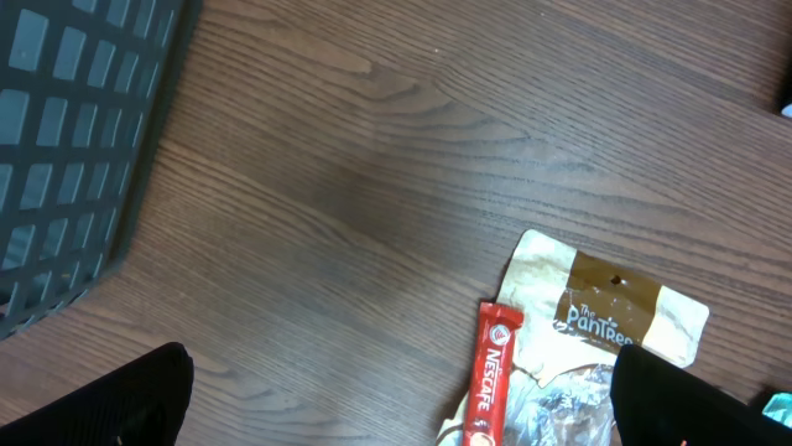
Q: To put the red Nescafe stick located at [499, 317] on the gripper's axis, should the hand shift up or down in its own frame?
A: down
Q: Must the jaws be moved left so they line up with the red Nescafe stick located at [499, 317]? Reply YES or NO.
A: NO
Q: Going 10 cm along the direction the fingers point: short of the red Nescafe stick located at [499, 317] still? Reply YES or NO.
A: YES
